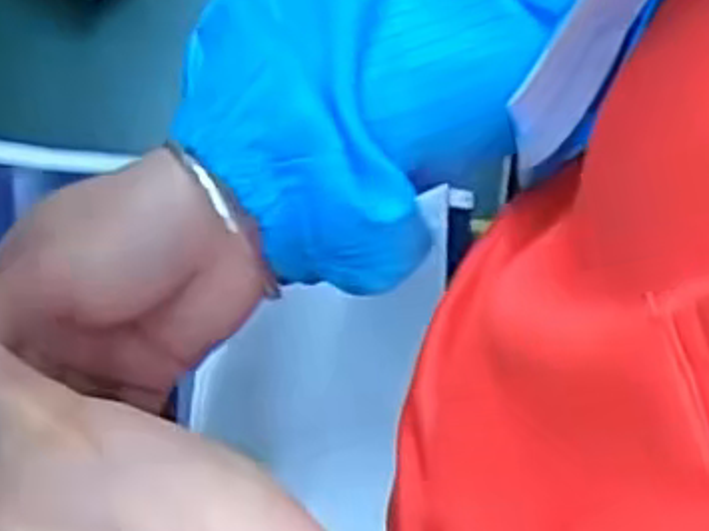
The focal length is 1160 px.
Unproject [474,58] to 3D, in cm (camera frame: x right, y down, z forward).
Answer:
(3.2, -5.5, 30.8)

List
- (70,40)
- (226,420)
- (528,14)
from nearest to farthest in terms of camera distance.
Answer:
(528,14) < (226,420) < (70,40)

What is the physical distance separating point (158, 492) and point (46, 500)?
0.080 feet

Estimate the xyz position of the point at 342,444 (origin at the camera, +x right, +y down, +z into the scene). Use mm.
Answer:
(-5, 71, 467)

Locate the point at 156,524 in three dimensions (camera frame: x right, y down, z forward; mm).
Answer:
(-43, 56, 255)

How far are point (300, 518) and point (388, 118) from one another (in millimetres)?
111

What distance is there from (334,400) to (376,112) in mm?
176

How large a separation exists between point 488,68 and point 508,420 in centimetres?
10.0

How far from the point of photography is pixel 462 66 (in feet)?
1.016

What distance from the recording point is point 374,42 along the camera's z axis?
0.310 metres

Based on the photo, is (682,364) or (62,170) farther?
(62,170)

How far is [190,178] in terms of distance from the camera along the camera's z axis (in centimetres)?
30.8

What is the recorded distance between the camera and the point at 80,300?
1.018 ft

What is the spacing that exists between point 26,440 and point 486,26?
157mm

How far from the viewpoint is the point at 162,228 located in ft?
1.012

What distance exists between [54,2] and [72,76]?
3.6 centimetres

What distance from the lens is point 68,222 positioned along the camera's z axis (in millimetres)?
302

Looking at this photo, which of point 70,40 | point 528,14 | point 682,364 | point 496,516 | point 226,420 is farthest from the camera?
point 70,40

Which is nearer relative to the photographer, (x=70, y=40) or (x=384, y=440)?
(x=384, y=440)

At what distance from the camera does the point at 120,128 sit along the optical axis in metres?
0.558

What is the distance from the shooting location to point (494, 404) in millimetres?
264

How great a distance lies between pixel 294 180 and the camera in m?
0.306
